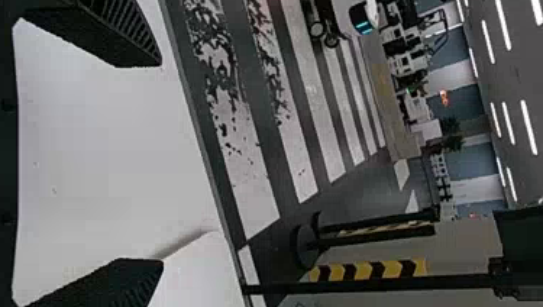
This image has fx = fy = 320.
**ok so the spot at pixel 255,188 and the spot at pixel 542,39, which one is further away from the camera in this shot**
spot at pixel 542,39

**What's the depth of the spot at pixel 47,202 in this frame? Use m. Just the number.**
0.30

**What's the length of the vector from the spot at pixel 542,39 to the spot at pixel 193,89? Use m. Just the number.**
5.77

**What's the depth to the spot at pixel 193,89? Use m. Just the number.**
1.66

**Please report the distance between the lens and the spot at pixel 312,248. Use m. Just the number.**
2.23

